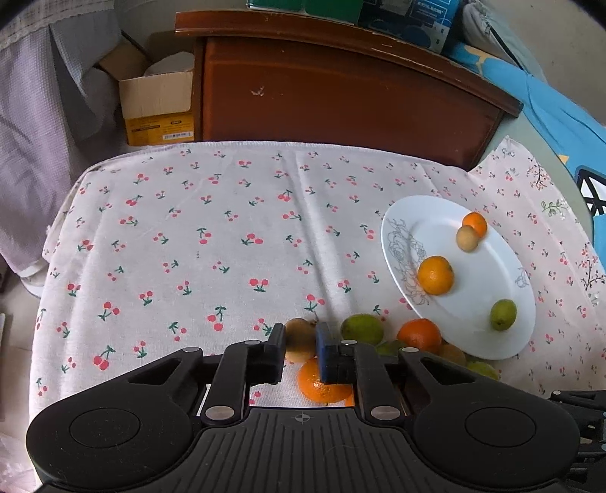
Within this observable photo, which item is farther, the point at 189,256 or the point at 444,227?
the point at 444,227

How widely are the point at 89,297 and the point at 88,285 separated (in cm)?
1.1

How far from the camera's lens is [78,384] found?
0.13m

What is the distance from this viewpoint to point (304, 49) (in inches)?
9.48

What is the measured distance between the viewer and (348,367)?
98 millimetres

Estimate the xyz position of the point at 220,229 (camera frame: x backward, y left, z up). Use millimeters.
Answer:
(-238, 73, 28)

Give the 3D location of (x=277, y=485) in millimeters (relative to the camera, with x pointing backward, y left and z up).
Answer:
(-40, 5, -41)

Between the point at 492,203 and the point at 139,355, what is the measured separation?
49.2cm

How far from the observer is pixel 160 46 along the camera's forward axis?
46.0cm

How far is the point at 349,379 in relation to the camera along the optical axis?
0.10 metres

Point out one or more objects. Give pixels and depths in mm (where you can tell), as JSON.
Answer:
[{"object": "cardboard box", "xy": [159, 110], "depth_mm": 363}, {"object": "dark wooden headboard", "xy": [341, 94], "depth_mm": 296}, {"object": "brown kiwi", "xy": [297, 343], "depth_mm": 147}, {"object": "cherry-print cloth", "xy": [189, 246], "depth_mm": 221}, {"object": "orange", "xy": [322, 388]}]

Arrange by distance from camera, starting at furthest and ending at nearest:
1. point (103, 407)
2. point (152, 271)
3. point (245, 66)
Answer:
point (245, 66) → point (152, 271) → point (103, 407)

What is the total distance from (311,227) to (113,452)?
0.781 feet

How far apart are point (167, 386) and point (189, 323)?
11.9cm

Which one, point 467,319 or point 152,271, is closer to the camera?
point 152,271

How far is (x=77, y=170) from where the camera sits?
325 millimetres

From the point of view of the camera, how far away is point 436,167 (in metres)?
0.39

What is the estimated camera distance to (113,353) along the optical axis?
15.2 cm
